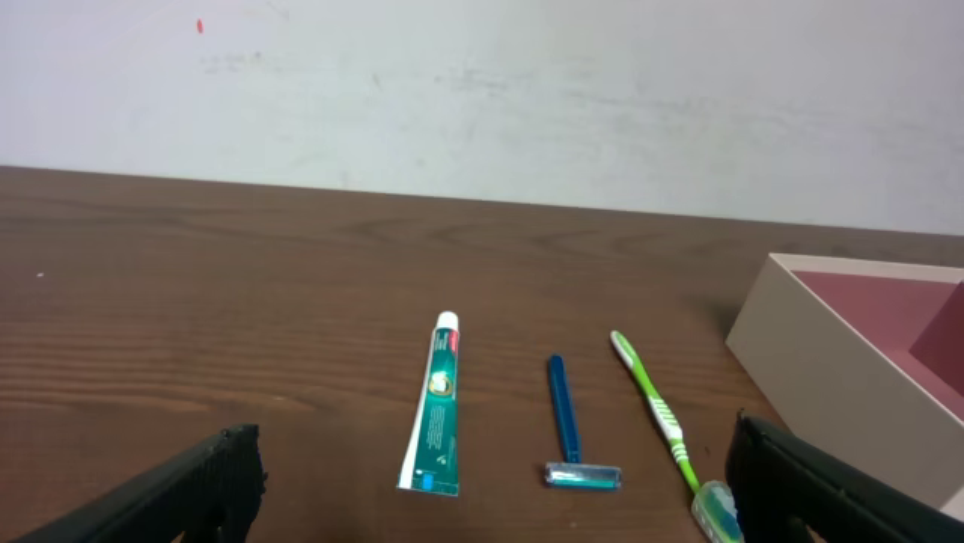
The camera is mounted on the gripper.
Compute the distance between the fingertips and the green toothbrush at x=714, y=510. Give it in mm. Roughly is fine. Tell me briefly.
About 230mm straight-line.

